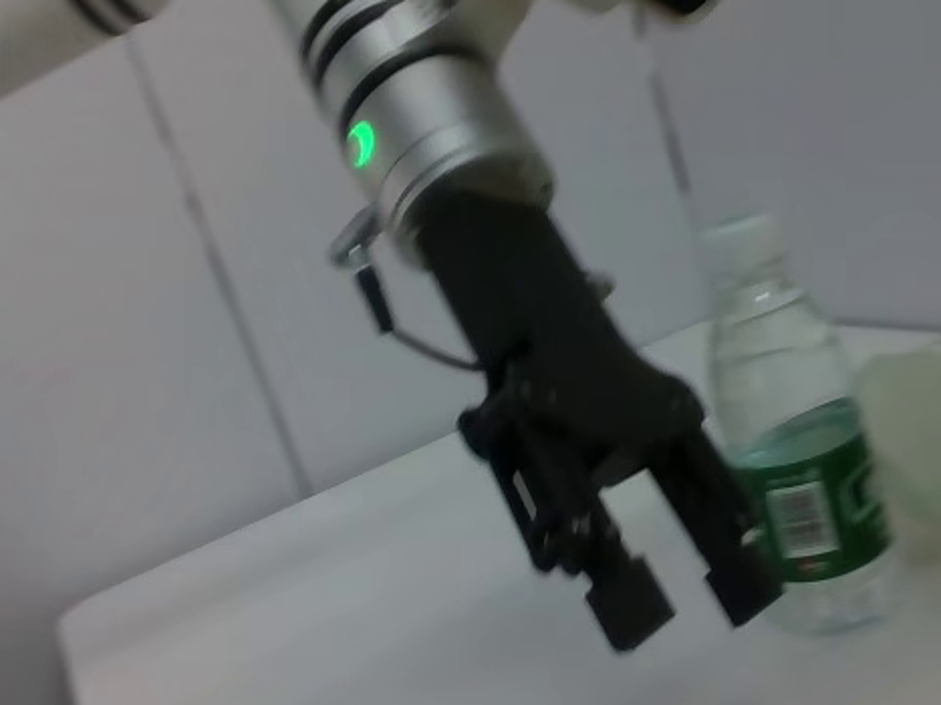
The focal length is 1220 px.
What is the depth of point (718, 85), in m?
1.013
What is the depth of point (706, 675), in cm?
51.8
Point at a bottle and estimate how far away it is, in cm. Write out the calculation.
Pixel: (786, 413)
Edges: (743, 220), (836, 628)
Size in pixels = √((836 - 743)² + (628 - 220)²) = 418 px
Physical size ≈ 17.6 cm
Depth = focal length · physical size / size in pixels = 1220 · 17.6 / 418 = 51.4 cm
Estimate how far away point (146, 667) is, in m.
0.736
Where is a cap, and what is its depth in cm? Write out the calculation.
Pixel: (742, 246)
Edges: (708, 255), (778, 238)
Size in pixels = √((778 - 708)² + (255 - 238)²) = 72 px
Physical size ≈ 3.0 cm
Depth = focal length · physical size / size in pixels = 1220 · 3.0 / 72 = 50.8 cm
